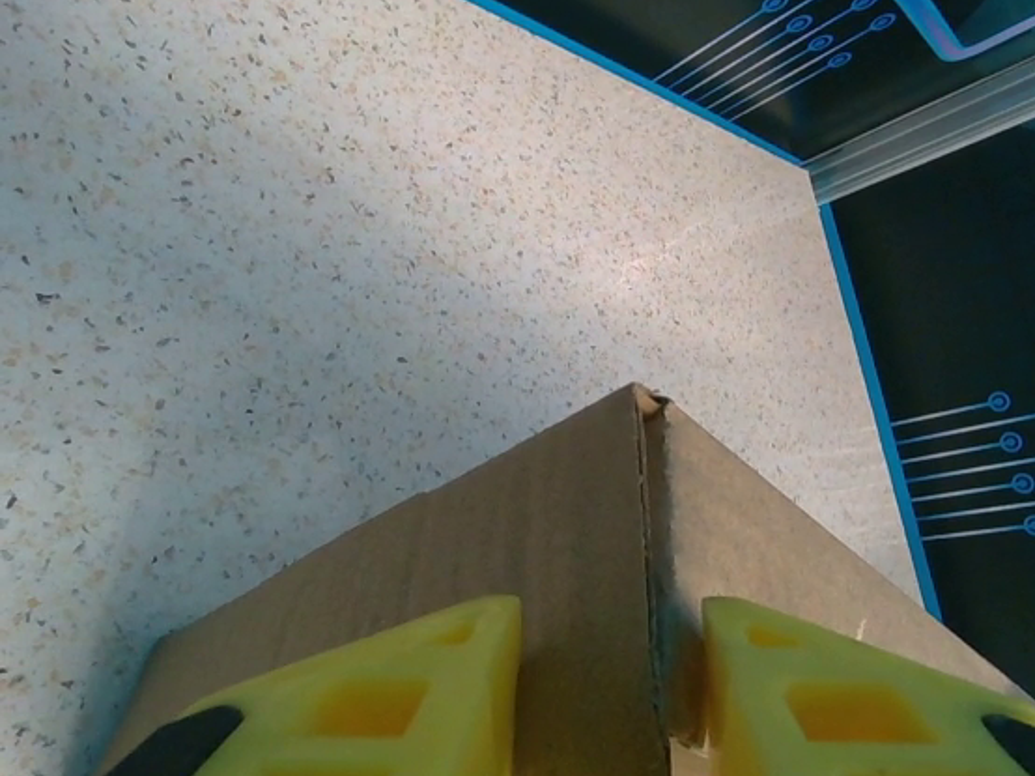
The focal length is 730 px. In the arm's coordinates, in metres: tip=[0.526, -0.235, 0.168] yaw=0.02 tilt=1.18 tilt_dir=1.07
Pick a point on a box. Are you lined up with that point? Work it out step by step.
Box: pixel (467, 565)
Where the gripper would land if lowered vertically: (229, 666)
Offset right in the image ≈ -0.005 m (as if seen from straight overhead; perspective puts the point's pixel right of the landing spot)
Offset up in the image ≈ 0.011 m
Image right, in the arm's axes = (cos(yaw), sin(yaw)) = (cos(0.02), sin(0.02)) = (1.000, 0.020)
Image up, in the arm's axes = (-sin(yaw), cos(yaw)) = (-0.020, 1.000)
Move = offset right × image right + offset up × image up = -0.005 × (1.000, 0.020) + 0.011 × (-0.020, 1.000) = (-0.005, 0.011) m
Target = tip + move = (0.526, -0.235) + (-0.005, 0.011) = (0.521, -0.224) m
Distance to move = √((-0.005)² + 0.011²) = 0.012 m
Lined up (within 0.02 m)? 0.012 < 0.02, so yes
